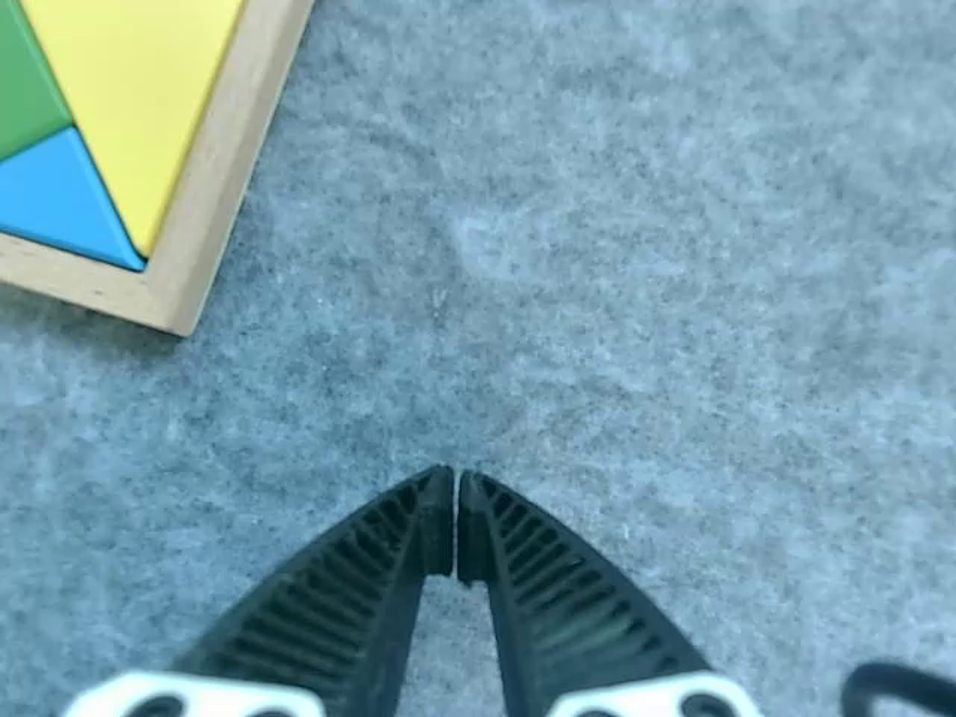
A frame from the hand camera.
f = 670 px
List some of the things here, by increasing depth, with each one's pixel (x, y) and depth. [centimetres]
blue triangle puzzle piece: [53, 191]; 13.3 cm
green puzzle piece: [33, 108]; 13.5 cm
wooden tangram puzzle tray: [132, 132]; 13.5 cm
yellow puzzle piece: [136, 78]; 13.7 cm

